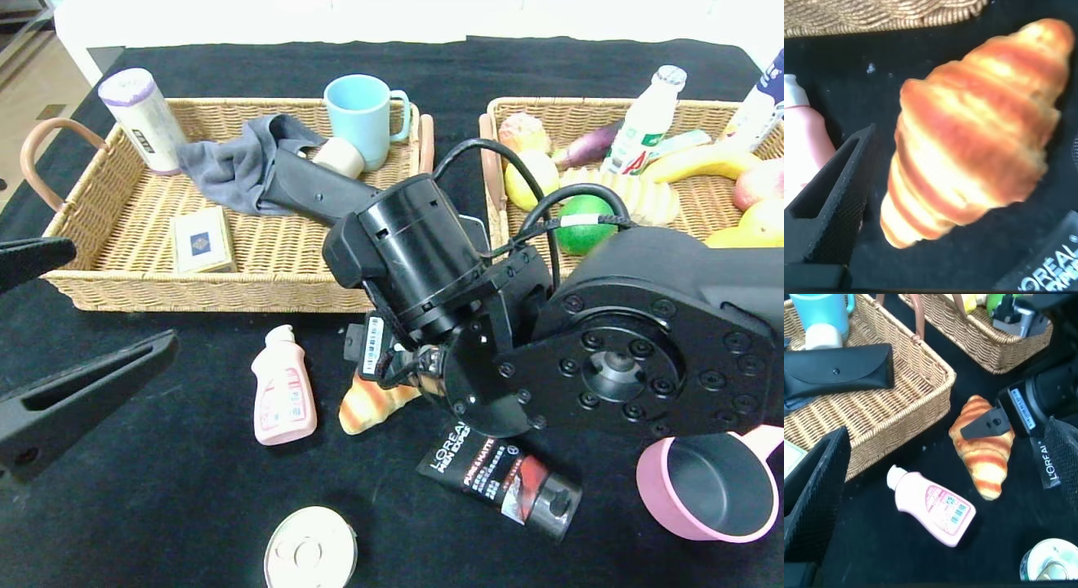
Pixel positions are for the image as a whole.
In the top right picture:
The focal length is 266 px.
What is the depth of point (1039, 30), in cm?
12.0
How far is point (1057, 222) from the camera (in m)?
0.156
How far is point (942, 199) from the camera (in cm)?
12.8
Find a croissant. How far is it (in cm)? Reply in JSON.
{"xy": [974, 130], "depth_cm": 11.2}
